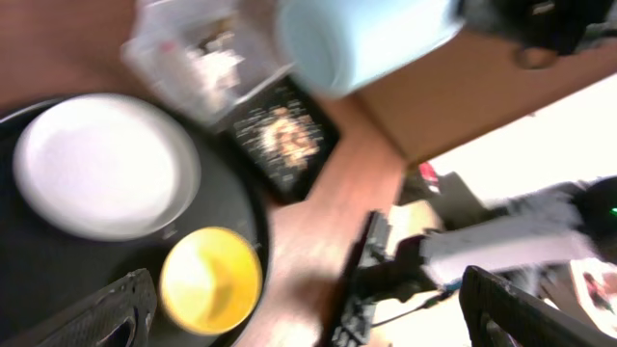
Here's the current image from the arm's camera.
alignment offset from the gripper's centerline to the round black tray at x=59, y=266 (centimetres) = left 25.4, down 15.2
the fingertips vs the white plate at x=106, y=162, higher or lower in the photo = lower
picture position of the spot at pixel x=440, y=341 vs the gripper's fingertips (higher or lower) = lower
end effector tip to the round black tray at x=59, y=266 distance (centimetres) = 34.2
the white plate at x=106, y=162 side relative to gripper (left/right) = left
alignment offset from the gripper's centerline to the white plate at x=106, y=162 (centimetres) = left 25.1, down 8.4
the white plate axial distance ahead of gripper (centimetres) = 28.1
